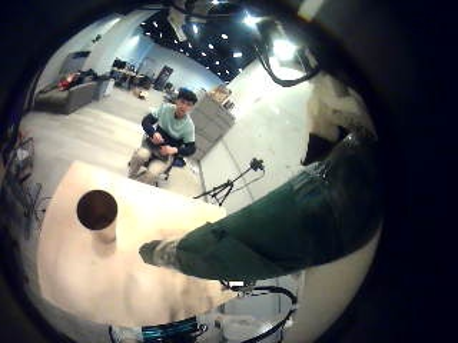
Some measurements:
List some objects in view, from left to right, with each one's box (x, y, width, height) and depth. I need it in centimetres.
brown cup: [77, 190, 40, 53], 25.7 cm
gray cabinet: [190, 94, 45, 66], 181.9 cm
black tripod: [193, 159, 70, 47], 115.9 cm

